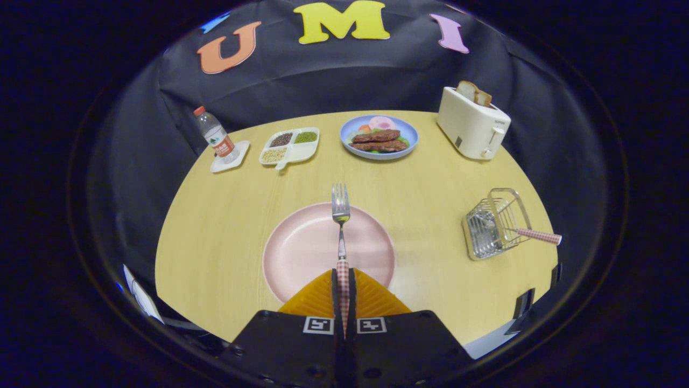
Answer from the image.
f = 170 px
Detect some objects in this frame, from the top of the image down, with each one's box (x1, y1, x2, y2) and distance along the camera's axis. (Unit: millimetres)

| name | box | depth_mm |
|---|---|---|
| white toaster | [437, 87, 511, 160] | 297 |
| blue plate | [340, 115, 419, 160] | 442 |
| white divided tray | [259, 127, 320, 170] | 414 |
| grilled meat | [352, 129, 400, 143] | 391 |
| grilled meat | [349, 140, 407, 152] | 372 |
| pink plate | [263, 203, 395, 303] | 271 |

